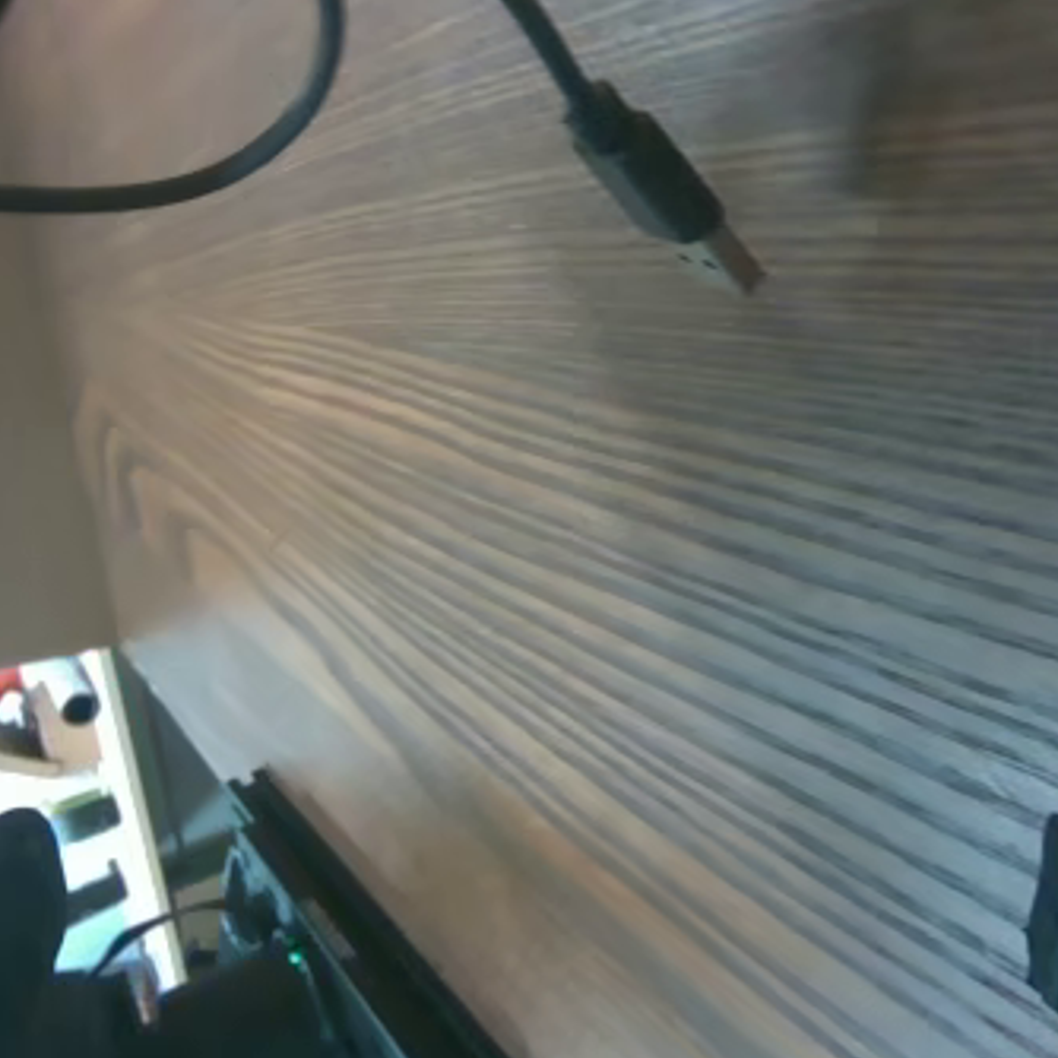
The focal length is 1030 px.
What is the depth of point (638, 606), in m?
0.210
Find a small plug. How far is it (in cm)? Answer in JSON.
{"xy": [631, 156], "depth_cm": 14.2}
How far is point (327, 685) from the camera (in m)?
0.401
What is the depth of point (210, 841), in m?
2.157
